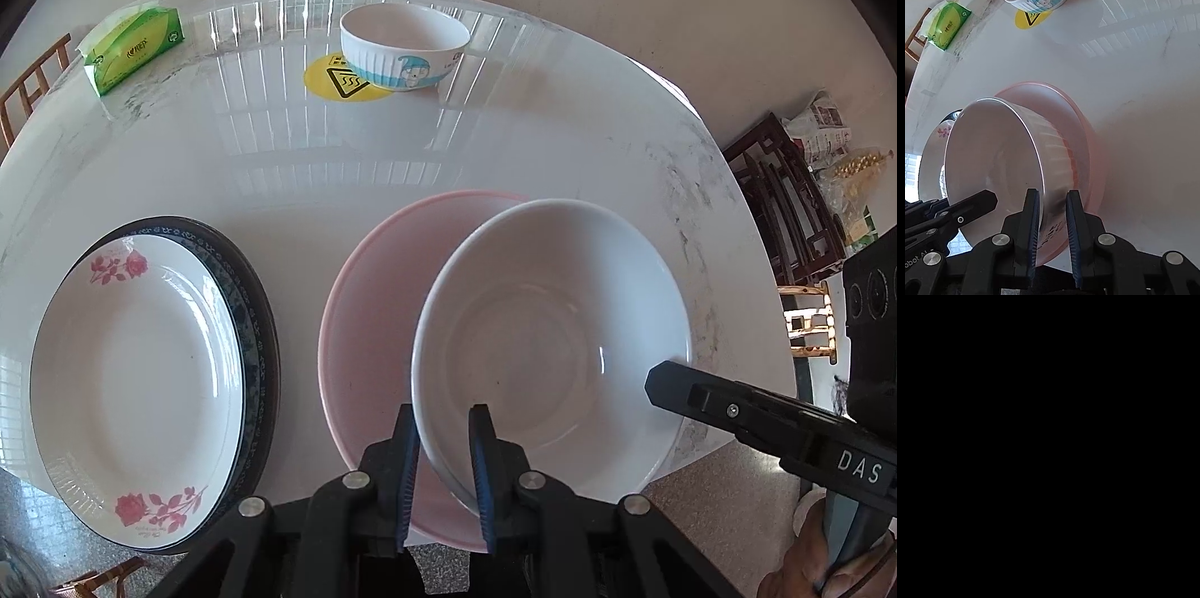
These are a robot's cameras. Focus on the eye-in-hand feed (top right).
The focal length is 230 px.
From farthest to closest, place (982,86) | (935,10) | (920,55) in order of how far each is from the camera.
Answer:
(920,55)
(935,10)
(982,86)

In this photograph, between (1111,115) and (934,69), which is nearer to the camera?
(1111,115)

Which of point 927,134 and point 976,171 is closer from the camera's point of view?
point 976,171

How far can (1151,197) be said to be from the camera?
0.591 ft

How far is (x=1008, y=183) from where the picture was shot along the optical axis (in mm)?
186

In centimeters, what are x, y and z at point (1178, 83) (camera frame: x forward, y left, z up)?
(18.2, -11.9, 5.9)

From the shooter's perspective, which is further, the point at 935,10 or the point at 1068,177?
the point at 935,10

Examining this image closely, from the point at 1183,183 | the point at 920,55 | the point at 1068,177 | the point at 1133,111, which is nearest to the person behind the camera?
the point at 1068,177

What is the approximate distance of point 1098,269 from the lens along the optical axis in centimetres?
6.9

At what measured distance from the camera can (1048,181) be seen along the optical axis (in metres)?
0.112

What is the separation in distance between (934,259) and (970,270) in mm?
15

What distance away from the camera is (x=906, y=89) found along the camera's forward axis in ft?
7.739

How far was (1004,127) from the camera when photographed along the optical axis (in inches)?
7.03

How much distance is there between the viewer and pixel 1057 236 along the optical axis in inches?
5.19

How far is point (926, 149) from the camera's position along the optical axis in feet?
1.207

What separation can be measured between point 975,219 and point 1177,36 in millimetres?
260

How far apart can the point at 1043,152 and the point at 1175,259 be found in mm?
79

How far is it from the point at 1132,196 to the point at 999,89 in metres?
0.251

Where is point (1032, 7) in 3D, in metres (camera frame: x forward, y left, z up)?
(0.277, 0.029, 0.200)

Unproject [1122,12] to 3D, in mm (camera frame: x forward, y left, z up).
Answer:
(232, -86, 165)

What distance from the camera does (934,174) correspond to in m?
0.364

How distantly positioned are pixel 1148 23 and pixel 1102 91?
3.87 inches

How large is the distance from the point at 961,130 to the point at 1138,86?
16.9 cm
